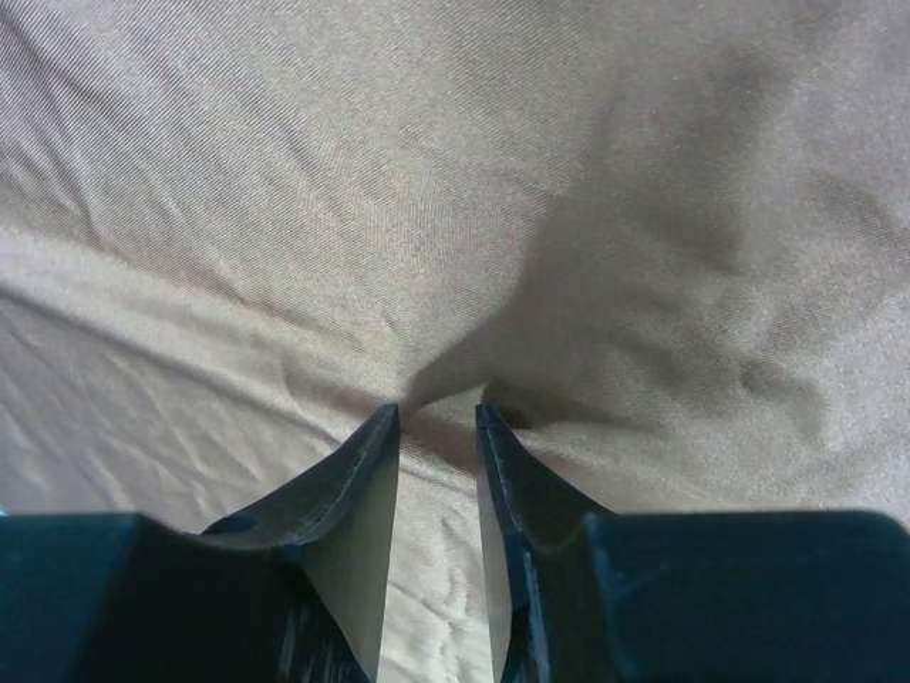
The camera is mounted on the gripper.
I need to center on the cloth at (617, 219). Shift left or right? Right.
Along the tool's pointing axis, how far past the tip is the cloth? [centimetres] 0.9 cm.
